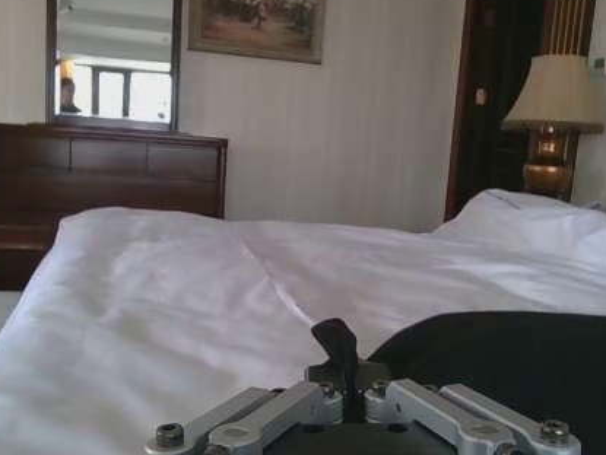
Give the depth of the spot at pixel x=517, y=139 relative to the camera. About 12.1 ft.
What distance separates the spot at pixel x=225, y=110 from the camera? About 11.3 ft.
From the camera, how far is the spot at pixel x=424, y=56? About 12.3 ft.
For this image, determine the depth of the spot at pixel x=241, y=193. About 11.6 ft.
